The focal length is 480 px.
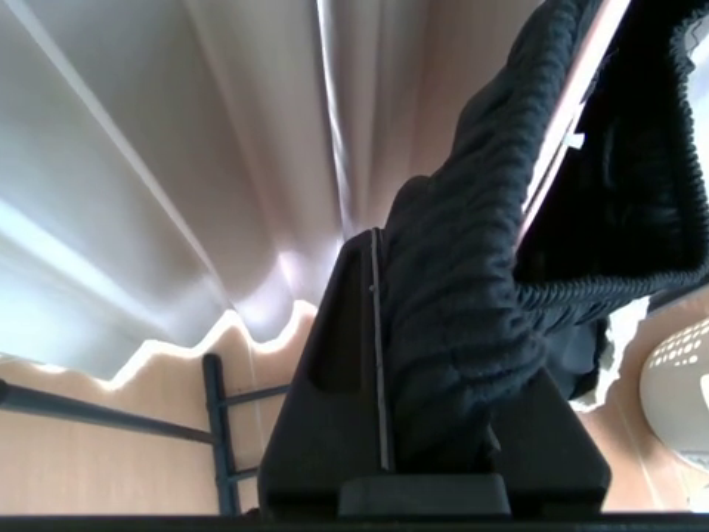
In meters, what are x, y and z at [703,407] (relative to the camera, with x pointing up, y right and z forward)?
(-0.252, 0.625, 0.836)

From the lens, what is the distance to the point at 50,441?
1.104 metres

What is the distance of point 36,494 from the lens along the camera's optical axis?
1.066 m

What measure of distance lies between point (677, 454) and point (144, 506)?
1.160m

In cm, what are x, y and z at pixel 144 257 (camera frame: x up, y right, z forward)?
(1.3, -30.0, 69.5)

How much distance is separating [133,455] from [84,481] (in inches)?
4.43

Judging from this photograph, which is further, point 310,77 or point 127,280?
point 127,280

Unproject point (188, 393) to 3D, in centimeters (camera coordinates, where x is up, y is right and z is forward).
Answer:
(-28.9, -37.7, 110.6)

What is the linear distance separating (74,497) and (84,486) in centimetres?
2.8

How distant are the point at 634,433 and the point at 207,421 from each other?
0.955 metres

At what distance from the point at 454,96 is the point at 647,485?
3.162 ft

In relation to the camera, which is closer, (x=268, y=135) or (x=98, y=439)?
(x=268, y=135)

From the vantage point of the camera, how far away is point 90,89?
0.424 meters

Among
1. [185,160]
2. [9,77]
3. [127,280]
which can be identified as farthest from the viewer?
[127,280]

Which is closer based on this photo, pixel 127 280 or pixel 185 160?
pixel 185 160

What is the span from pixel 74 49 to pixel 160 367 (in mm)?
877

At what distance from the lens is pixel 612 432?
106.1cm

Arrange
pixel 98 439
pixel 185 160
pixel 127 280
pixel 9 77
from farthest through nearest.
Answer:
1. pixel 98 439
2. pixel 127 280
3. pixel 185 160
4. pixel 9 77

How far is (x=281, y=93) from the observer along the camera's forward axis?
49.0 centimetres

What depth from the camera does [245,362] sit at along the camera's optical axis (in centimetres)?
113.3

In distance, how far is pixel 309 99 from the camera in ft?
1.656

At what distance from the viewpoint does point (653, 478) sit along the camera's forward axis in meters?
1.015

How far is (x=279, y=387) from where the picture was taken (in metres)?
1.099
